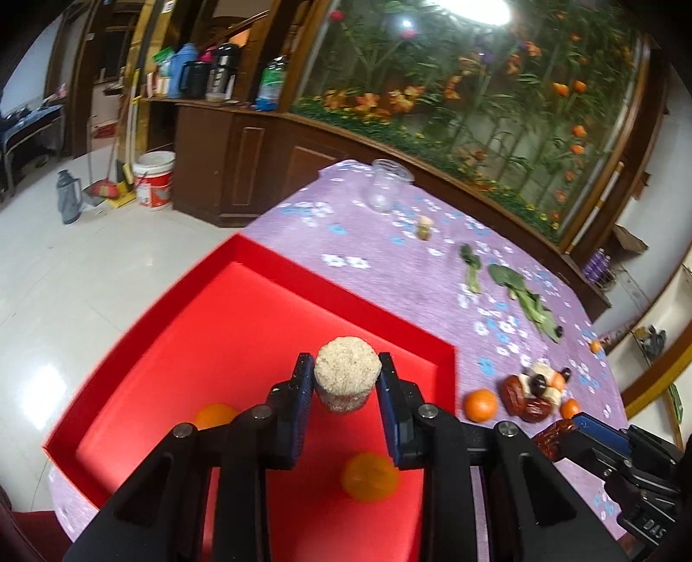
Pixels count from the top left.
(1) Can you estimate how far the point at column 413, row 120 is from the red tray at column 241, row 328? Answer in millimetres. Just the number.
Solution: 1333
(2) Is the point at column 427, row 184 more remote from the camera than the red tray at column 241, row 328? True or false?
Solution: true
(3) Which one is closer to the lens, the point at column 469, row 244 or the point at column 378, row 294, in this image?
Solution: point at column 378, row 294
